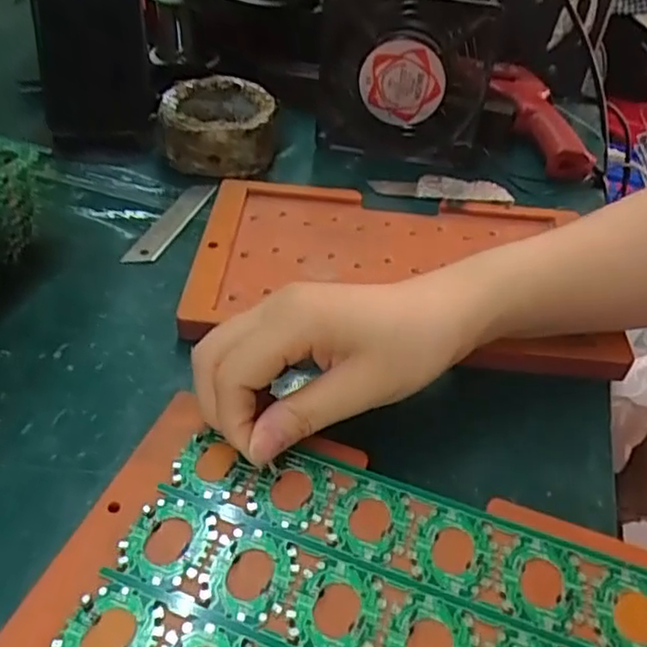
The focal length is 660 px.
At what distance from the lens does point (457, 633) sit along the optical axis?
0.233 m

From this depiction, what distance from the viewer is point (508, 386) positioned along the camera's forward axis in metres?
0.345

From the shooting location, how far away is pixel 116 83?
47.0 centimetres

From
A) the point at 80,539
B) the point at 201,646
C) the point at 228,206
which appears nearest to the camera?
the point at 201,646

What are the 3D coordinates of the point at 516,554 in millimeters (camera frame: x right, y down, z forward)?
(75, 90, 256)

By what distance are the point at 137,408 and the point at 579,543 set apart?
0.203m

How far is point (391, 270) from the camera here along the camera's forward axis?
1.282 ft

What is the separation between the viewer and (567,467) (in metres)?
0.307

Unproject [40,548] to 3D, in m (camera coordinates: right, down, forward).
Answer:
(-0.112, 0.089, 0.260)

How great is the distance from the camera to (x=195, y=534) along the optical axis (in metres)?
0.254

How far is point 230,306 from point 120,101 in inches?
8.52

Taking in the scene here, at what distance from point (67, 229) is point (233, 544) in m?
0.243

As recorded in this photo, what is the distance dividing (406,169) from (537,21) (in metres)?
0.203

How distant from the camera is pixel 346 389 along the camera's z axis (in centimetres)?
27.0

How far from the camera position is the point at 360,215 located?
1.396 ft

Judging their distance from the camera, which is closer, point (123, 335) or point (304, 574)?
point (304, 574)

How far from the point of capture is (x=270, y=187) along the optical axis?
0.432m

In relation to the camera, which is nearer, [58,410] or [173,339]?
[58,410]

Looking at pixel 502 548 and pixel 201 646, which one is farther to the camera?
pixel 502 548

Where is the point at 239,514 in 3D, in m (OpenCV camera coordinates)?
(-0.033, 0.076, 0.261)

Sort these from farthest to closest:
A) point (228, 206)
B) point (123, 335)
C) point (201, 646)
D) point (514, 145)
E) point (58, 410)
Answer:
point (514, 145), point (228, 206), point (123, 335), point (58, 410), point (201, 646)

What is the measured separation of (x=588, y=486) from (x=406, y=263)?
6.42 inches

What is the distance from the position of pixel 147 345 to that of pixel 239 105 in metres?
0.243
